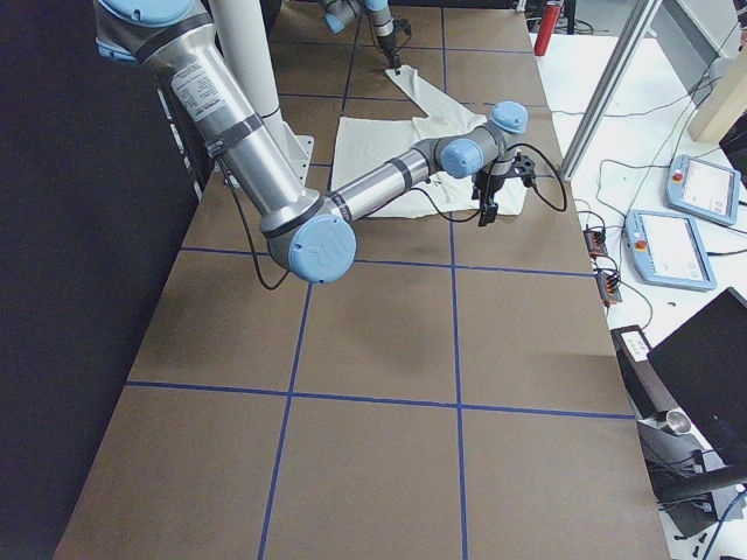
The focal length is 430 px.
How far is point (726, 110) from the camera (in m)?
1.604
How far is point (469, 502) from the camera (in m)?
0.891
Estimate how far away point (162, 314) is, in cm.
113.7
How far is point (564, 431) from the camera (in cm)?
97.3
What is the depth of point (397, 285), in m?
1.192
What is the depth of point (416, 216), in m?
1.340
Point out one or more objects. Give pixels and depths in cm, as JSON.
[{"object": "red cylinder", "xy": [550, 19], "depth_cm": 196.0}, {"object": "aluminium frame post", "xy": [627, 37], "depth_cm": 106.1}, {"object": "black power adapter box", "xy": [648, 394], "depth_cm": 106.7}, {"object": "metal cup", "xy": [677, 421], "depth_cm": 106.0}, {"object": "black monitor", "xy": [703, 365], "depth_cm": 87.0}]
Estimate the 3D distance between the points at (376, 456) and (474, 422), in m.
0.235
